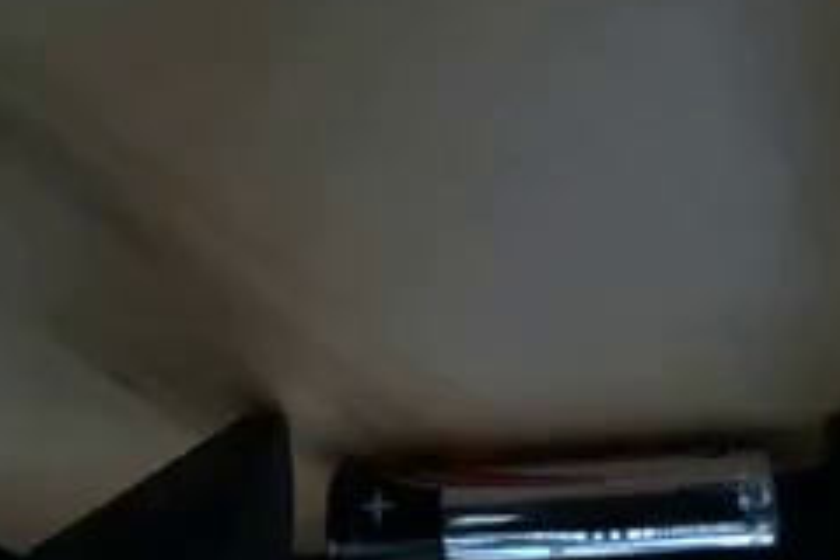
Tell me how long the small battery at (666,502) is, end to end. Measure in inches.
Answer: 1.8 inches
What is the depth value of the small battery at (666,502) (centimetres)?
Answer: 11.6 centimetres
